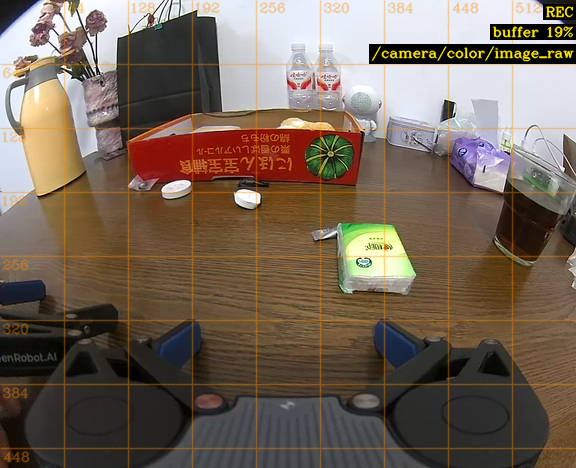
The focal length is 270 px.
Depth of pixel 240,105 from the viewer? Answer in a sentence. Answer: The estimated depth of pixel 240,105 from the camera is 0.59 meters.
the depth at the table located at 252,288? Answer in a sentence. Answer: The table located at 252,288 has a depth from the camera of 0.19 meters.
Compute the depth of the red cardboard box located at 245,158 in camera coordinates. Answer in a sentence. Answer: From the lens, the red cardboard box located at 245,158 is about 0.32 meters away.
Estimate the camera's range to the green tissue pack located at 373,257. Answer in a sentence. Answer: The green tissue pack located at 373,257 lies at roughly 0.18 meters from the camera.
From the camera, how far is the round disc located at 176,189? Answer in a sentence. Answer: From where the picture was taken, the round disc located at 176,189 is about 0.31 meters away.
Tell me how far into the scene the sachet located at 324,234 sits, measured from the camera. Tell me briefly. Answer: The sachet located at 324,234 sits 0.23 meters from the camera.
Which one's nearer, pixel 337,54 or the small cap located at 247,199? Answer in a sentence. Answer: Of the two, pixel 337,54 and the small cap located at 247,199, the one nearest the camera is the small cap located at 247,199.
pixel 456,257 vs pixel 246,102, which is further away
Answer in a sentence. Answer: Between pixel 456,257 and pixel 246,102, the more distant from the lens is pixel 246,102.
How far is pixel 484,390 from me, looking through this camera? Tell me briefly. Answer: The distance from the camera to pixel 484,390 is 0.05 meters.
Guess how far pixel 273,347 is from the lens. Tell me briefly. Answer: The camera sees pixel 273,347 at a depth of 0.15 meters.
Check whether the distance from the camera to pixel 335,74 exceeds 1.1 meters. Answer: No.
